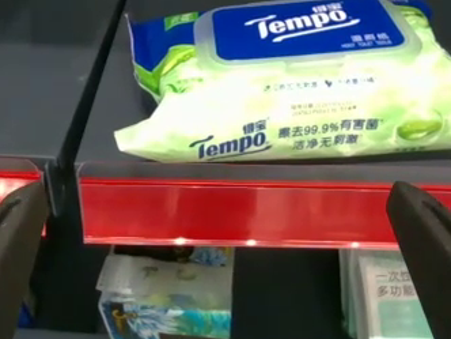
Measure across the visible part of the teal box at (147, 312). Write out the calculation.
Real size ≈ 13.3 cm
Edges: (101, 311), (230, 316)
Apparent size = √((230 − 101)² + (316 − 311)²) = 129 px
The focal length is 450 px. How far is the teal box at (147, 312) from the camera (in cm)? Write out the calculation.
Depth = focal length × real size / apparent size = 450 × 13.3 / 129 = 46.4 cm
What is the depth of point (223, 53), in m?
0.237
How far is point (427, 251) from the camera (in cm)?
10.4
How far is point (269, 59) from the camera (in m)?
0.229
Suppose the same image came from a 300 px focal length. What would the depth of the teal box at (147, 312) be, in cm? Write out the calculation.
Depth = focal length × real size / apparent size = 300 × 13.3 / 129 = 30.9 cm
